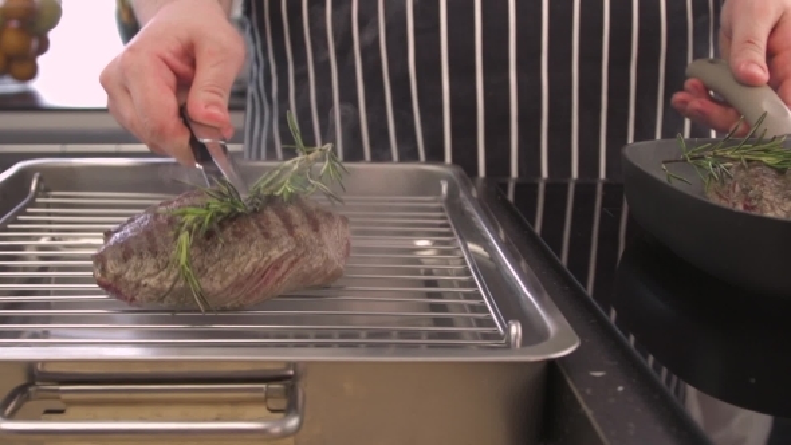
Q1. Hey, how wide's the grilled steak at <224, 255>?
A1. 0.079 m

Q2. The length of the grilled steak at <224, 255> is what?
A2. 0.166 m

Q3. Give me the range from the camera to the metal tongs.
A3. 0.861 m

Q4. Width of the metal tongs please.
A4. 0.026 m

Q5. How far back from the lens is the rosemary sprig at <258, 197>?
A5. 0.829 m

